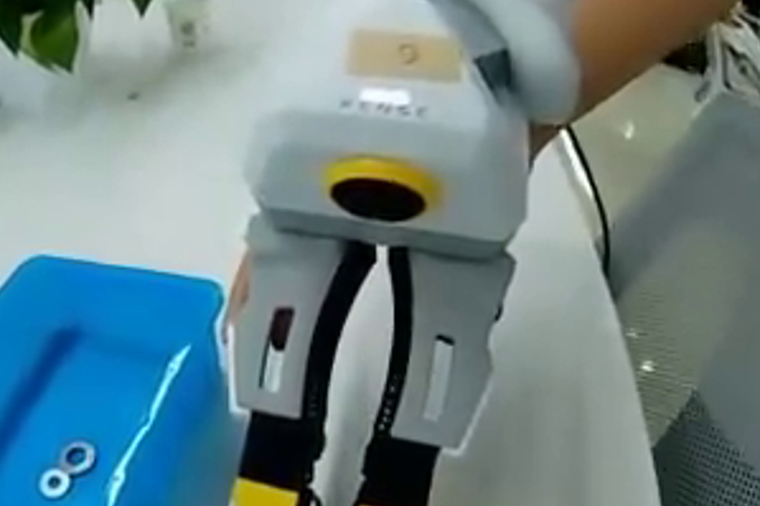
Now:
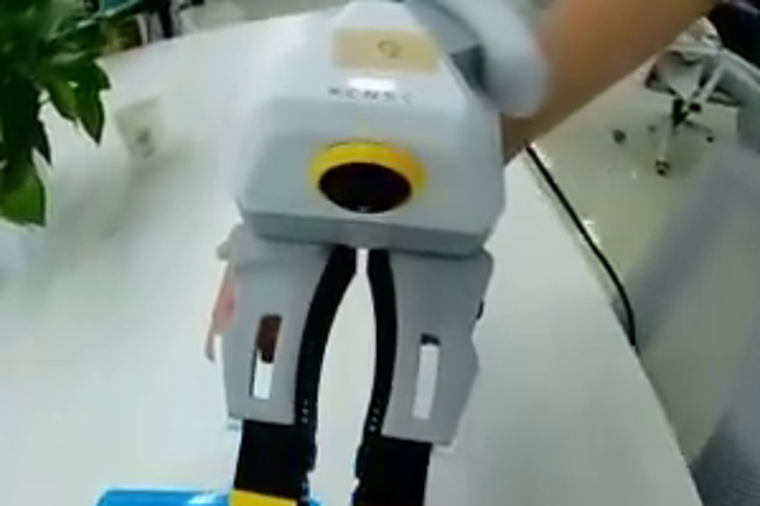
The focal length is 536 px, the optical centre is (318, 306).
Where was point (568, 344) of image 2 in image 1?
[538, 264]
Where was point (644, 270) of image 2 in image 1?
[633, 215]
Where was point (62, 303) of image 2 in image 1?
[66, 144]
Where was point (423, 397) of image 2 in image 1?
moved
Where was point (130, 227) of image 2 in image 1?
[151, 97]
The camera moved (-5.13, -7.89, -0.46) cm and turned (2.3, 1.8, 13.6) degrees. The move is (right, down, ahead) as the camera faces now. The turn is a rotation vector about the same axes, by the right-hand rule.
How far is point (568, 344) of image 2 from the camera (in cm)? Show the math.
In image 1: (538, 264)
Lens distortion: too large to triangulate
Depth by eye ≈ 36.9 cm
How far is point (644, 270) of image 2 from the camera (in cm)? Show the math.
In image 1: (633, 215)
Lens distortion: too large to triangulate
Depth by eye ≈ 36.6 cm
